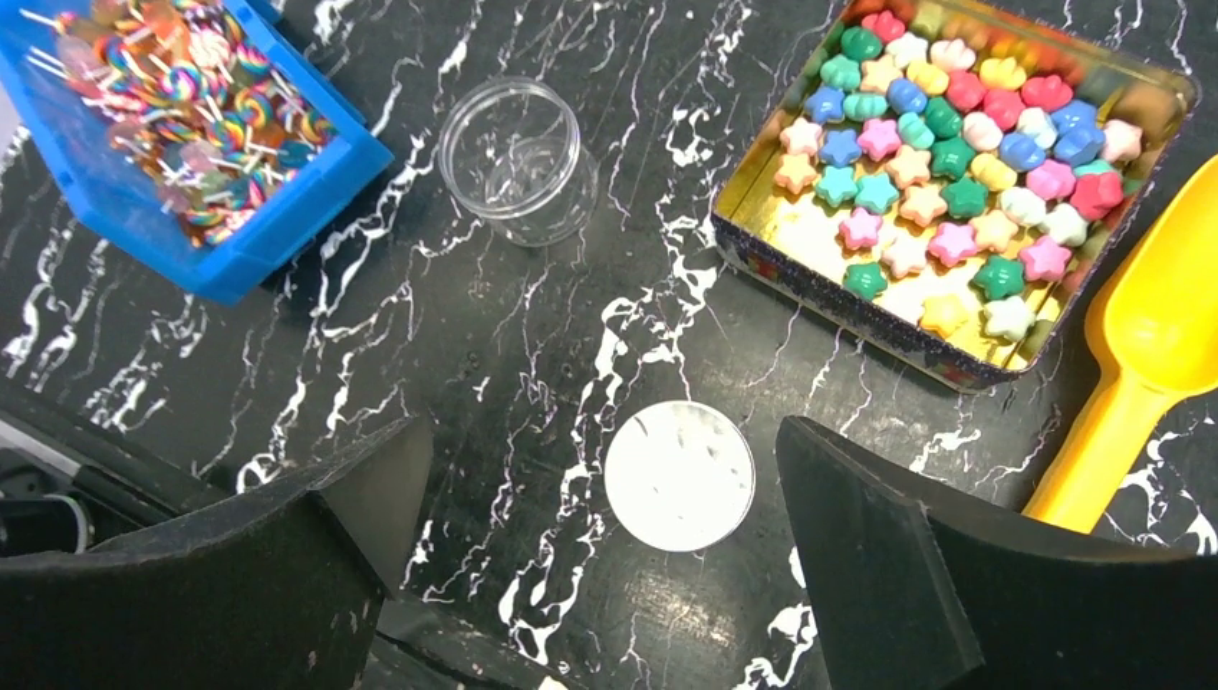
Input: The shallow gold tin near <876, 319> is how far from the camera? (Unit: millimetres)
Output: About 309mm.
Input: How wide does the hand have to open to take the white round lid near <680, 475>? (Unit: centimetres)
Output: About 8.3cm.
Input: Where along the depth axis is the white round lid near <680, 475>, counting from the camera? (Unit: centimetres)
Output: About 34.5cm.
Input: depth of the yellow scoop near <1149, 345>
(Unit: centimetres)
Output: About 29.8cm.
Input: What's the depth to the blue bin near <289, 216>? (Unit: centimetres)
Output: About 39.7cm.
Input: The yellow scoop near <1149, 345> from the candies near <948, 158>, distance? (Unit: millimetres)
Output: About 134mm.
